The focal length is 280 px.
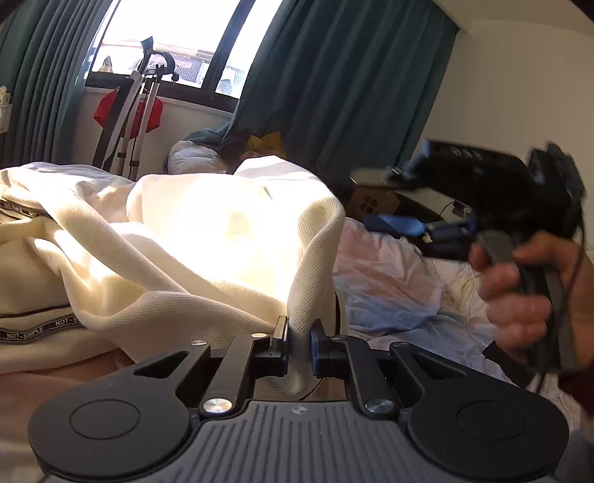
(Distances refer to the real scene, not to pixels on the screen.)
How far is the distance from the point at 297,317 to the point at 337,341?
0.092ft

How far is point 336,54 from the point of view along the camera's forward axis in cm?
136.8

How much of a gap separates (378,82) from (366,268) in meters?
1.62

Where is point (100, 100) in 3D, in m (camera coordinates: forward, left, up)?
(1.040, 1.107, 0.879)

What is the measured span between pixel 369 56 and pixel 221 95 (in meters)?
1.00

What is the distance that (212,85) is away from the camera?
4.545 feet

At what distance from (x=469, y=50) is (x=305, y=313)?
2.48 meters

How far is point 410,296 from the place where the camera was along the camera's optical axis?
55.4 centimetres

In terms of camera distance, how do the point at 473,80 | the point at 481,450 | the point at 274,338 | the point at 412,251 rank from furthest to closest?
the point at 473,80 > the point at 412,251 > the point at 274,338 > the point at 481,450

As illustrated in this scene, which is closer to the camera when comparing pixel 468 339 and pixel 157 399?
pixel 157 399

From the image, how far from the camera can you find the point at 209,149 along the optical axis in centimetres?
120.5

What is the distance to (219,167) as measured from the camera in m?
1.14

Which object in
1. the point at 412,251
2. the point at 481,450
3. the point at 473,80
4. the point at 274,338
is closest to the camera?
the point at 481,450

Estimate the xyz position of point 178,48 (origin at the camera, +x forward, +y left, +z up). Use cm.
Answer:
(119.0, 73.7, 127.5)

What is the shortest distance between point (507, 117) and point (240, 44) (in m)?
1.75

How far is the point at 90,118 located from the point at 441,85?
8.072 ft

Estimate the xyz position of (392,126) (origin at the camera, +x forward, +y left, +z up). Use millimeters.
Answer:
(1771, -675, 961)

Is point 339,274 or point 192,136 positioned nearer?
point 339,274

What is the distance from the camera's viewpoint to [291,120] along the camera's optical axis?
1.50 metres

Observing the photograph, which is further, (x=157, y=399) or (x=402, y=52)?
(x=402, y=52)

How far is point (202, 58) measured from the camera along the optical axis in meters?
1.29

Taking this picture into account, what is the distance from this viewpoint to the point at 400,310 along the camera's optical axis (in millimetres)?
491

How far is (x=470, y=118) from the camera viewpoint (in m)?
1.48
